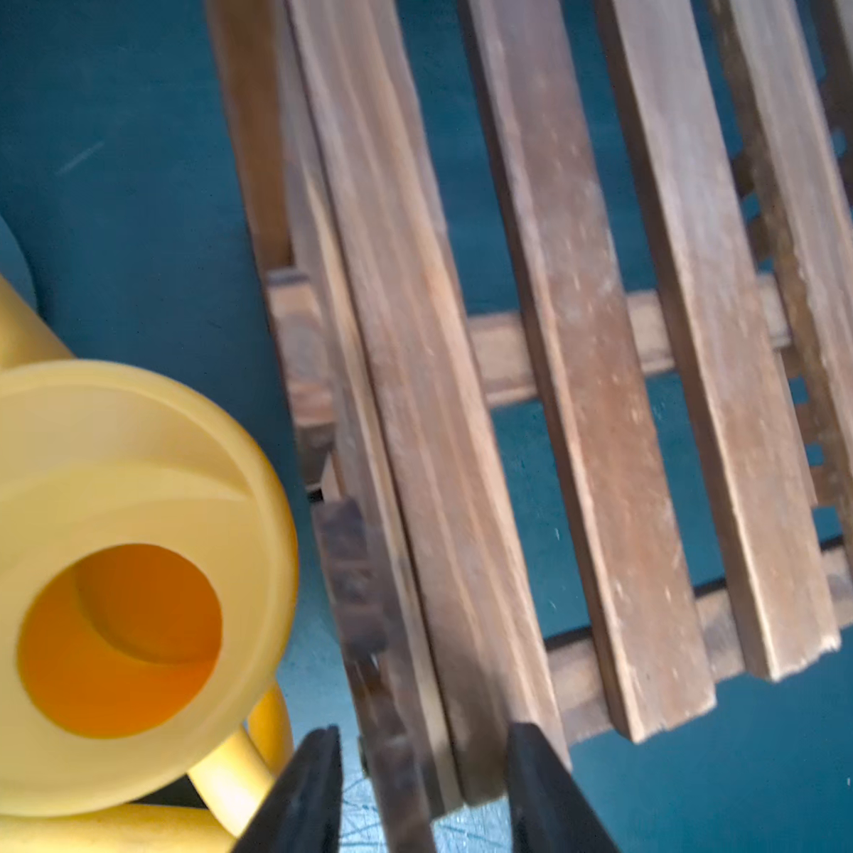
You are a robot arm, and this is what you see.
Where along the depth axis is the yellow watering can, counting from the camera? Measure in centimetres. Roughly is fine. Digits only.
11
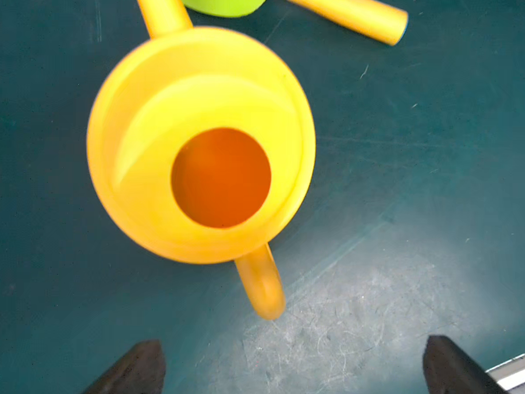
Where along the depth axis is the yellow watering can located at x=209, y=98, counting from the camera? Measure in centimetres. Roughly is fine. Digits only.
13
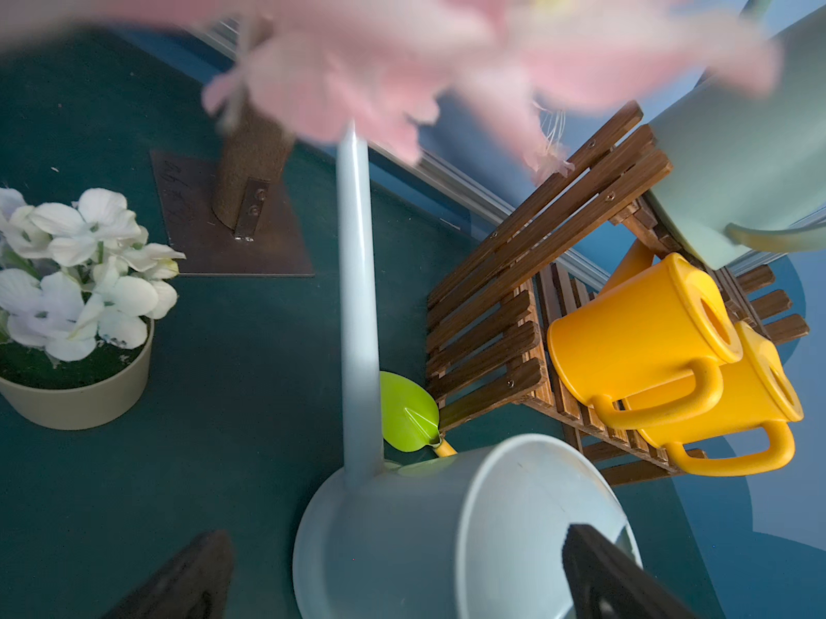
Where along the depth axis is the beige flower pot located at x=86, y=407, counting from the camera? Measure in centimetres. Roughly is fine. Digits only.
21
